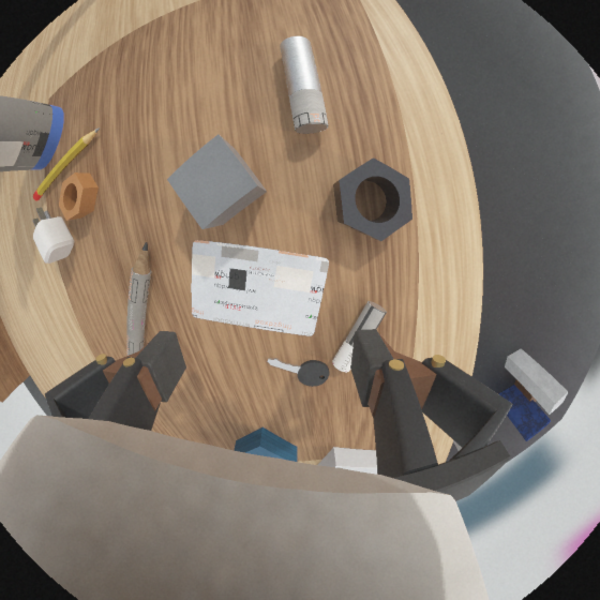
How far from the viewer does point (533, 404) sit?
107.2 cm

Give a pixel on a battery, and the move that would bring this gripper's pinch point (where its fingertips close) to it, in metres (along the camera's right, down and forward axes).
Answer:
[364, 321], offset (0.055, -0.007, 0.054)

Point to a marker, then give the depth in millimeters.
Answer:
[137, 301], 132 millimeters

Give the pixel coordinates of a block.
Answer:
(215, 183)

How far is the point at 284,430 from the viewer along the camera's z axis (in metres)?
0.197

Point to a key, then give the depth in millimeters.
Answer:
(305,371), 165 millimeters

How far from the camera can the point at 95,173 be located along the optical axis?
108mm

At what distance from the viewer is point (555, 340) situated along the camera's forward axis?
1202 mm

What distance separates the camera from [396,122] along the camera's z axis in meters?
0.105

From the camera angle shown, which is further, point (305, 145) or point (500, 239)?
point (500, 239)

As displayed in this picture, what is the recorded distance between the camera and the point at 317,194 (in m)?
0.123

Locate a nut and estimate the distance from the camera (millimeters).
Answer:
(392,194), 112 millimeters

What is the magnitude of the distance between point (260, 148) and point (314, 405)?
0.194 meters

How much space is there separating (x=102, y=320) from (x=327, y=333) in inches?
7.67

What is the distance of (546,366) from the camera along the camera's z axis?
4.350ft

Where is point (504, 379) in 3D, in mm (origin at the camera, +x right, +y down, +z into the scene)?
(1683, 658, 1307)

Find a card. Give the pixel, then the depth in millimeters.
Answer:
(257, 286), 143 millimeters

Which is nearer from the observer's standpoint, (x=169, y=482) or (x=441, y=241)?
(x=169, y=482)

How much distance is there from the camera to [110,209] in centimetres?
12.0

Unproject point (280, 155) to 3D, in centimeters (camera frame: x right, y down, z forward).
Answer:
(-1.1, -8.2, 11.5)

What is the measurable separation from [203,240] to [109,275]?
9.1cm

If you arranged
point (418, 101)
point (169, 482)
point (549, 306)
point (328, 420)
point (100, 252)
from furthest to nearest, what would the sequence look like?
point (549, 306) → point (328, 420) → point (100, 252) → point (418, 101) → point (169, 482)

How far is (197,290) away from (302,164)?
103 mm
